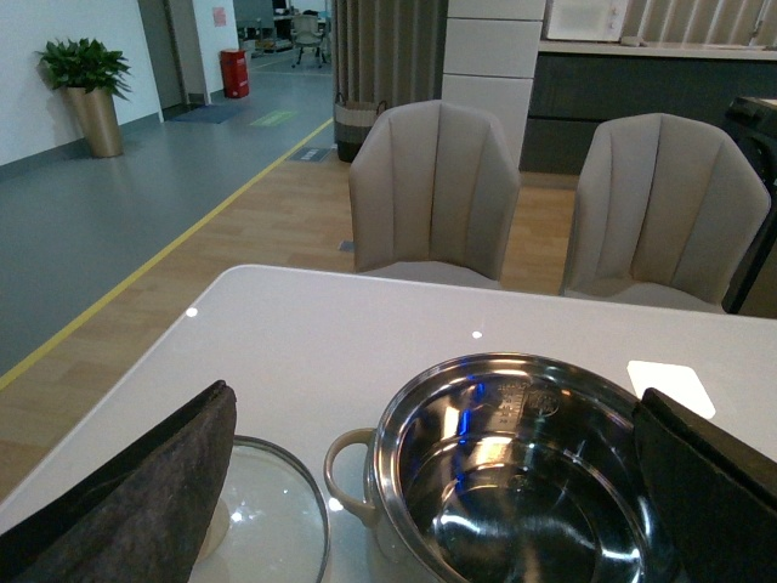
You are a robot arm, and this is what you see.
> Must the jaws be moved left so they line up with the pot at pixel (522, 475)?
No.
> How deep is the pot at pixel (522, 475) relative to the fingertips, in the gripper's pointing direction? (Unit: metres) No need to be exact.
0.22
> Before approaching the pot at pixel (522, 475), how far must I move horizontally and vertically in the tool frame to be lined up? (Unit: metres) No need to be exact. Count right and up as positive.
0.11, -0.29
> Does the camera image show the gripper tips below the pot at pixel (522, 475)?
No.
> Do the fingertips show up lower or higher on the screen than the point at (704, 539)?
Higher.
